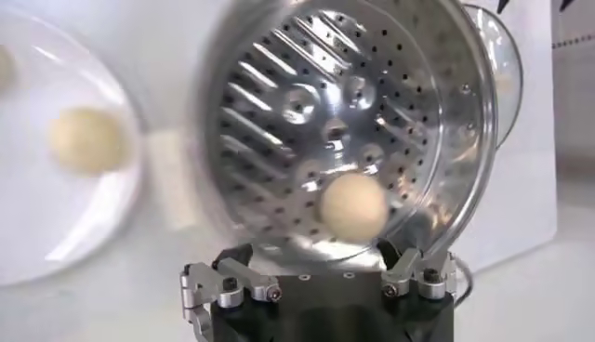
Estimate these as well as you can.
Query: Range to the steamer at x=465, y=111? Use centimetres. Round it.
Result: 33 cm
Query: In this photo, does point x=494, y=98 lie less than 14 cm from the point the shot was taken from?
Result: no
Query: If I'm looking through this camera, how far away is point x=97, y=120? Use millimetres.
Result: 372 mm
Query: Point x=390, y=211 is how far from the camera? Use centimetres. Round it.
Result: 35 cm
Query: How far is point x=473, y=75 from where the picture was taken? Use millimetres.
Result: 301 mm
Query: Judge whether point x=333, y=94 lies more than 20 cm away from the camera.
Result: yes
